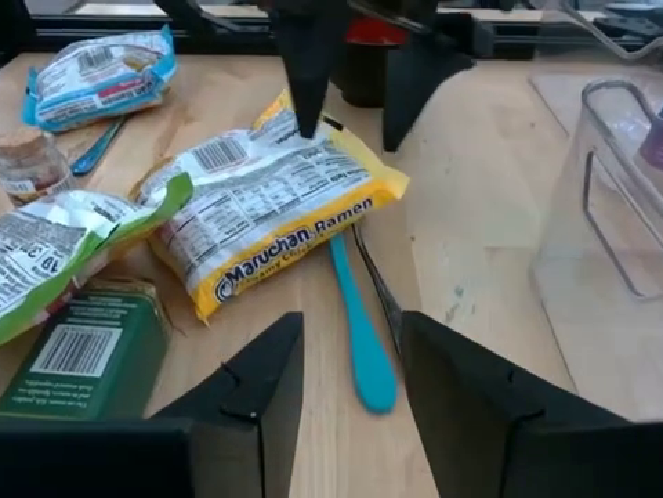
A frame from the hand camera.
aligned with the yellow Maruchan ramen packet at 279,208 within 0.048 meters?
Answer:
yes
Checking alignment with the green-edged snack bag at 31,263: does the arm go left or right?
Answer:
left
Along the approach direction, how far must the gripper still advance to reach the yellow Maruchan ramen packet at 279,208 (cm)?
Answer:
14.1 centimeters
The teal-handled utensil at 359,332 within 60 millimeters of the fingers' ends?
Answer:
no
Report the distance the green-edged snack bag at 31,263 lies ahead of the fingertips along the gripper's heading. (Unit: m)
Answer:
0.072 meters
